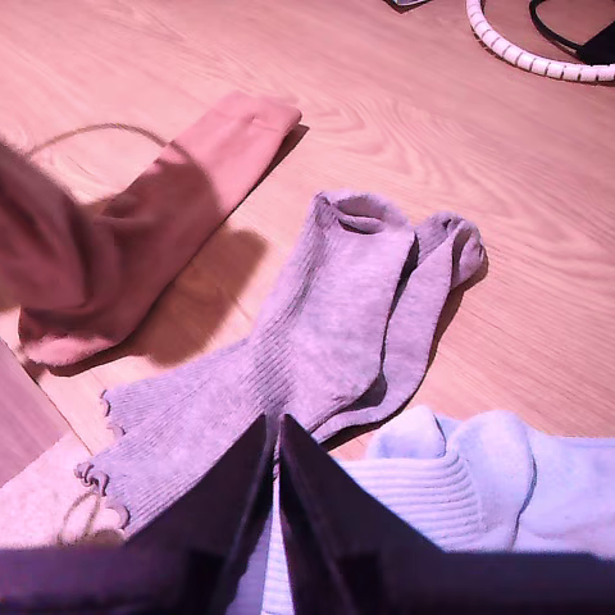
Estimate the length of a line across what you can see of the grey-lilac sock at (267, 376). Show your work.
Real span ≈ 21.9 cm
Opposite edges: (133, 530), (405, 220)
Span in pixels = √((405 − 133)² + (530 − 220)²) = 412 px
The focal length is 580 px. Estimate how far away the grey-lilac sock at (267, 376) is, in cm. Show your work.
Depth = focal length × real span ÷ span in pixels = 580 × 21.9 ÷ 412 = 30.8 cm
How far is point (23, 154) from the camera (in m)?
0.467
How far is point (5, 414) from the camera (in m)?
1.239
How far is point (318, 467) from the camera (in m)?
0.103
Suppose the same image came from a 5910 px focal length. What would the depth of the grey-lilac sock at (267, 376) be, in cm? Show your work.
Depth = focal length × real span ÷ span in pixels = 5910 × 21.9 ÷ 412 = 314.1 cm
